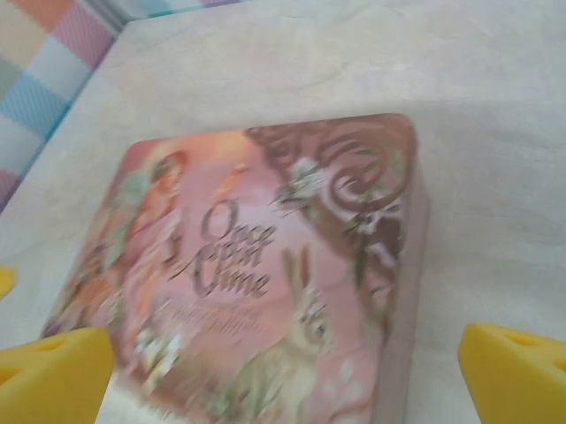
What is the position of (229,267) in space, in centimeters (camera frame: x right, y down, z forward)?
(-2.8, 3.1, 19.7)

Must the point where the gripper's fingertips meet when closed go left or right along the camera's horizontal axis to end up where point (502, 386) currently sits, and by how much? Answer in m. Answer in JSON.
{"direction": "right", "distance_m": 0.049}

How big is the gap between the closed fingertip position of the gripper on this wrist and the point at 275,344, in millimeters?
77

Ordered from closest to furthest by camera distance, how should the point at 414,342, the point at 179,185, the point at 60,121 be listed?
the point at 414,342
the point at 179,185
the point at 60,121

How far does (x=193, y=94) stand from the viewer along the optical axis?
45.5 cm

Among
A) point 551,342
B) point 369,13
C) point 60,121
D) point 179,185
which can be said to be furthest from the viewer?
point 60,121

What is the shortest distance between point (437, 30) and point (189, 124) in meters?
0.284

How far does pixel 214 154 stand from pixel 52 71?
62.0cm

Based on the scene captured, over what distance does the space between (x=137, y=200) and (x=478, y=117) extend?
26.4cm

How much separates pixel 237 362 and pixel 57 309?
0.557 ft

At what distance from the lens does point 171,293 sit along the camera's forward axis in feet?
0.690

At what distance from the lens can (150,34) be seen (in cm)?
60.5

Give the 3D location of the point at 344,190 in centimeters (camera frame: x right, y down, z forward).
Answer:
(3.4, -1.2, 18.2)

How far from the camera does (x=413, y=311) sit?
0.210m

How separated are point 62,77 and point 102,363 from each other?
76.7cm

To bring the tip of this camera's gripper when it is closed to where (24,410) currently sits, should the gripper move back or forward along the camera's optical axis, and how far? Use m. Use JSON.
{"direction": "back", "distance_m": 0.028}

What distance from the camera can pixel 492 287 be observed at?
0.206 m

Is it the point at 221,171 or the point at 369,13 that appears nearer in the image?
the point at 221,171

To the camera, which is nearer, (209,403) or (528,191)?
(209,403)

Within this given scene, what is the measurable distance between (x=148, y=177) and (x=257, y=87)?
18.5 cm

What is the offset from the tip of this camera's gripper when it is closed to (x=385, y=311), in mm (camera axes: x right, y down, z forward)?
(44, 7, 55)

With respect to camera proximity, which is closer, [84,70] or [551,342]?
[551,342]

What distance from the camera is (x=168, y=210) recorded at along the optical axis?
24.4cm

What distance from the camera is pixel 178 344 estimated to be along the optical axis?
0.630 feet

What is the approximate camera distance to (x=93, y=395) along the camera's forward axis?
87mm

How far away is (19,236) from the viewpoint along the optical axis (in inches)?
20.73

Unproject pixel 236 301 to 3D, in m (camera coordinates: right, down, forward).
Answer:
(-0.023, 0.047, 0.185)
